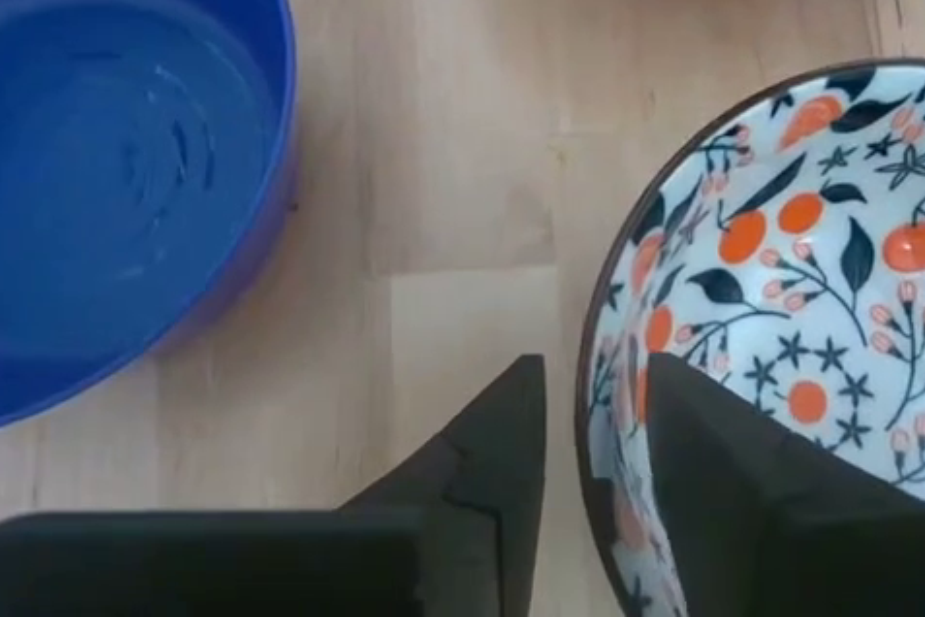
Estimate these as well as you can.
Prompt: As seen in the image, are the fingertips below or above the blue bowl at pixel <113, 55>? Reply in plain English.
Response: The fingertips appear below the blue bowl at pixel <113, 55> in the image.

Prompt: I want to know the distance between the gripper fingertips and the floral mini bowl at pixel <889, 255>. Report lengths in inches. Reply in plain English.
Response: Right now, the floral mini bowl at pixel <889, 255> is 3 in from the gripper tips.

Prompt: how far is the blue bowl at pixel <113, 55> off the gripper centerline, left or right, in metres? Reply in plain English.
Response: To be in line with the blue bowl at pixel <113, 55>, the fingertips should slide 0.11 m to the left.

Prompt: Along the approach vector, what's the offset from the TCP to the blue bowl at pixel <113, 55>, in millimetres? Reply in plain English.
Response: The forward distance from the fingertips along the gripper's pointing direction to the blue bowl at pixel <113, 55> is 59 mm.

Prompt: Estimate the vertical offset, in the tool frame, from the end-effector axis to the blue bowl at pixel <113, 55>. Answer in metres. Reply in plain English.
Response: The TCP, moving up or down in the gripper's frame to center on the blue bowl at pixel <113, 55>, needs to go 0.05 m up.

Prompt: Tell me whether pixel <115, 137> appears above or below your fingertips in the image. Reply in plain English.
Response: In the image, pixel <115, 137> is above the fingertips.

